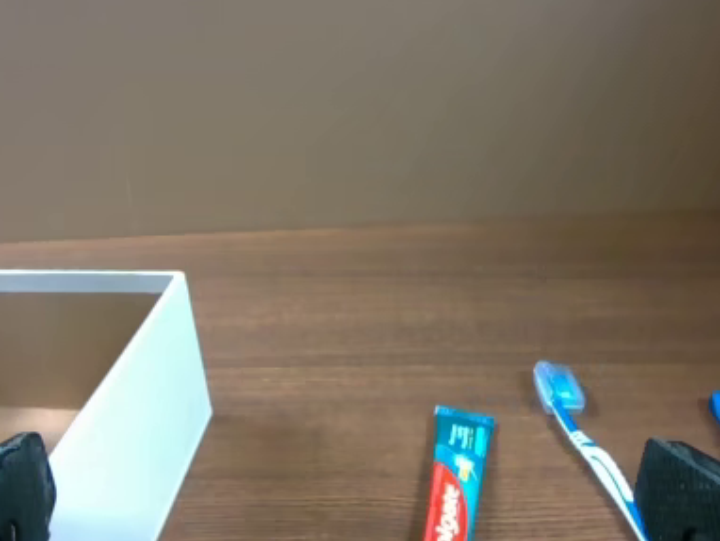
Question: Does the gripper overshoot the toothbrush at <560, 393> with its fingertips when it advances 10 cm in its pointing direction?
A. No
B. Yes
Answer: A

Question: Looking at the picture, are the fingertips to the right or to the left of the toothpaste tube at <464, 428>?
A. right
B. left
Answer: B

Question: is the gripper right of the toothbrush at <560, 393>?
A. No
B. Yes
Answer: A

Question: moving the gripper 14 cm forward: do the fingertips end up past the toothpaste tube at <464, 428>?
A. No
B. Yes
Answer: A

